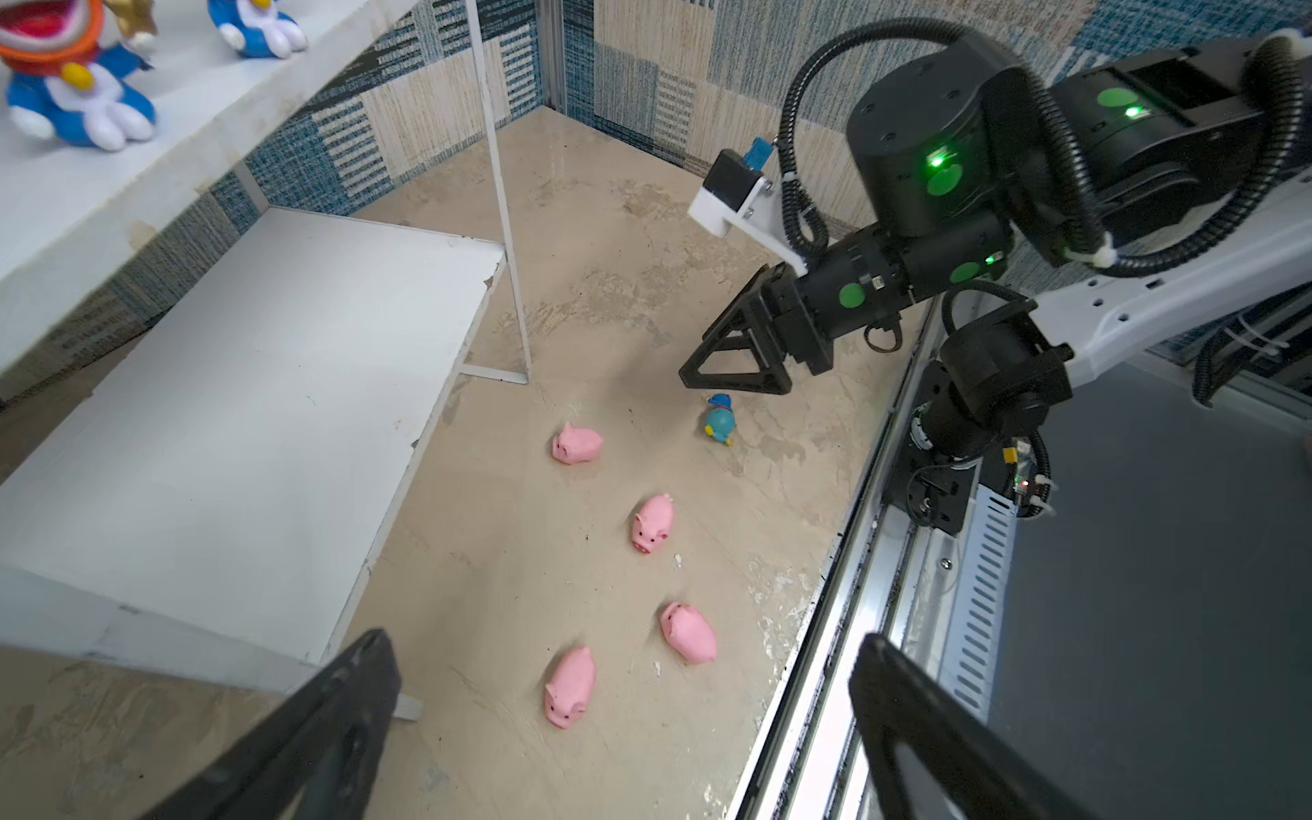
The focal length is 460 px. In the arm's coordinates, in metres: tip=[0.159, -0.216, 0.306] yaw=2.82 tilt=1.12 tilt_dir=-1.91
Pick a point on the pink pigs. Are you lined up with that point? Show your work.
Pink pigs: pixel (654, 523)
Where the gripper would land if lowered straight down: (609, 740)
Error right in the picture: about 0.034 m
Error up in the picture: about 0.142 m
Picture right, in the arm's axes = (cos(yaw), sin(yaw)) = (cos(2.82), sin(2.82)) = (-0.949, 0.316)
Picture up, in the arm's axes = (-sin(yaw), cos(yaw)) = (-0.316, -0.949)
Move = error right * picture right + error up * picture up = 0.034 * (-0.949, 0.316) + 0.142 * (-0.316, -0.949) = (-0.077, -0.124) m
Goal = tip + move = (0.159, -0.216) + (-0.077, -0.124) = (0.082, -0.340) m
Length of the move = sqrt((-0.077)^2 + (-0.124)^2) = 0.146 m
Lined up (within 0.02 m)? 0.146 >= 0.02, so no
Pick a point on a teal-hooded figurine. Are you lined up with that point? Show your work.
Teal-hooded figurine: pixel (721, 419)
Where the gripper would land if lowered straight down: (609, 740)
Error right in the picture: about 0.104 m
Error up in the picture: about 0.243 m
Picture right, in the arm's axes = (cos(yaw), sin(yaw)) = (cos(2.82), sin(2.82)) = (-0.949, 0.316)
Picture up, in the arm's axes = (-sin(yaw), cos(yaw)) = (-0.316, -0.949)
Move = error right * picture right + error up * picture up = 0.104 * (-0.949, 0.316) + 0.243 * (-0.316, -0.949) = (-0.175, -0.198) m
Goal = tip + move = (0.159, -0.216) + (-0.175, -0.198) = (-0.016, -0.414) m
Length of the move = sqrt((-0.175)^2 + (-0.198)^2) = 0.264 m
Lined up (within 0.02 m)? 0.264 >= 0.02, so no
